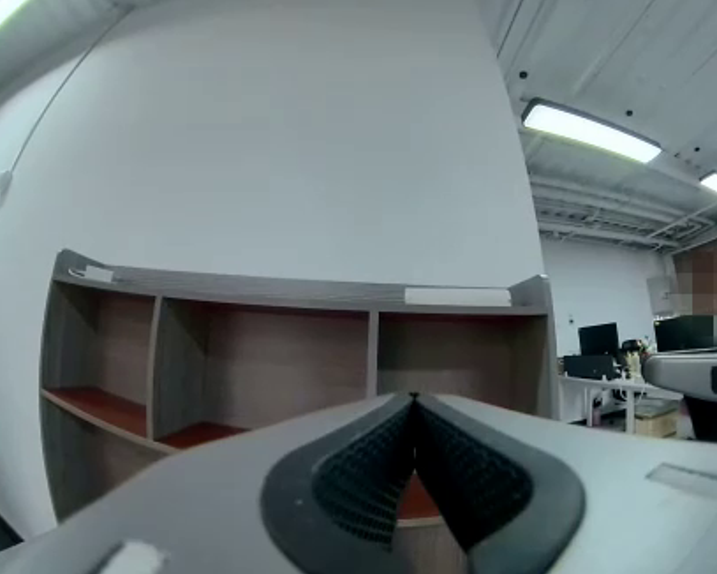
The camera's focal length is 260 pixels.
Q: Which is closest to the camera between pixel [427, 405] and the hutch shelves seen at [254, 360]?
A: Pixel [427, 405] is nearer the lens.
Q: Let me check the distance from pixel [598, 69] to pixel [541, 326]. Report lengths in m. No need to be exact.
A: About 2.13 m, straight-line.
